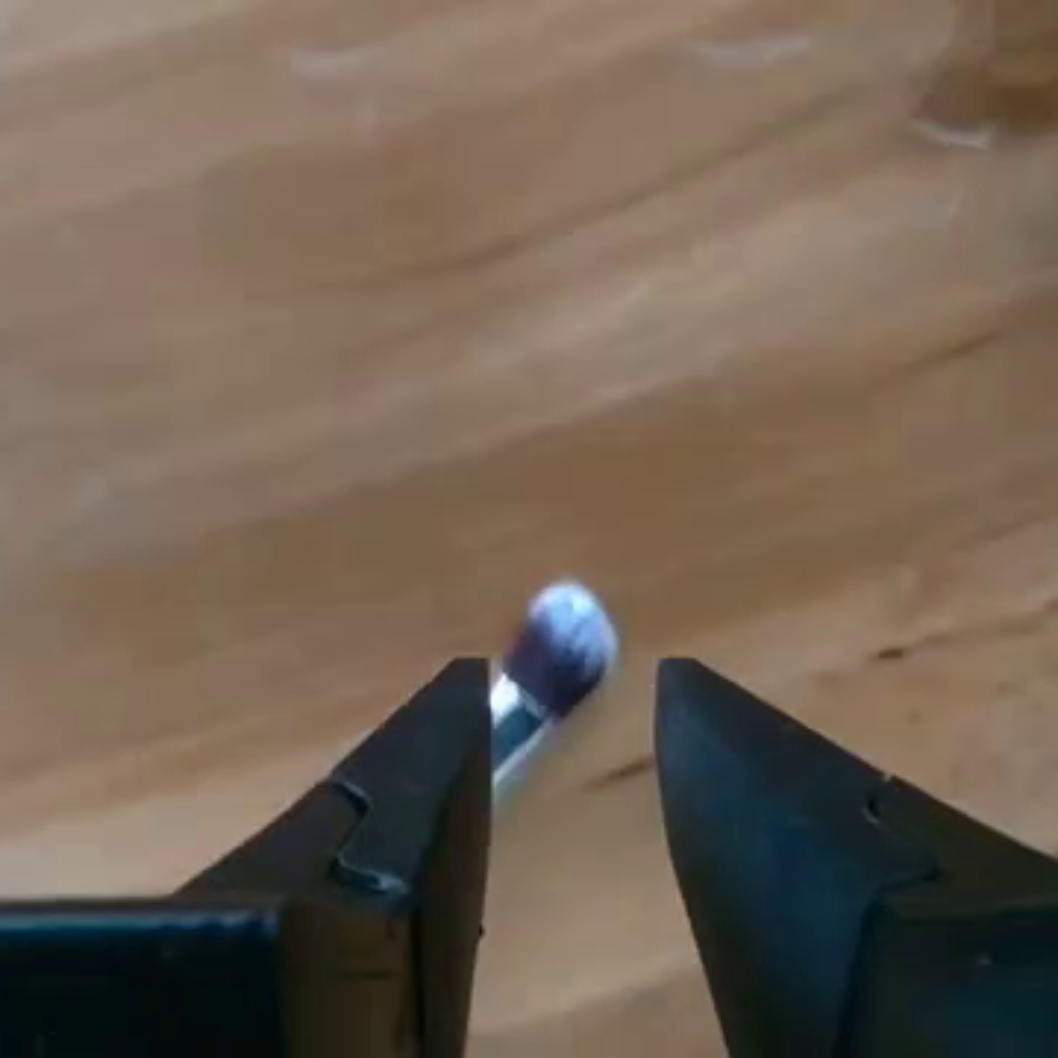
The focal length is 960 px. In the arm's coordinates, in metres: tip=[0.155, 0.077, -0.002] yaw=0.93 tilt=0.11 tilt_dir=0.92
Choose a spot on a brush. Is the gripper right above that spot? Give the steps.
Brush: pixel (548, 653)
Going straight down, the gripper lands at: (561, 622)
Error right in the picture: about -0.001 m
Error up in the picture: about -0.005 m
Picture right, in the arm's axes = (cos(yaw), sin(yaw)) = (cos(0.93), sin(0.93)) = (0.598, 0.802)
Picture up, in the arm's axes = (-sin(yaw), cos(yaw)) = (-0.802, 0.598)
Move = error right * picture right + error up * picture up = -0.001 * (0.598, 0.802) + (-0.005) * (-0.802, 0.598) = (0.003, -0.004) m
Target = tip + move = (0.155, 0.077) + (0.003, -0.004) = (0.158, 0.073) m
Distance to move = sqrt(0.003^2 + (-0.004)^2) = 0.005 m
Lined up (within 0.02 m)? 0.005 < 0.02, so yes
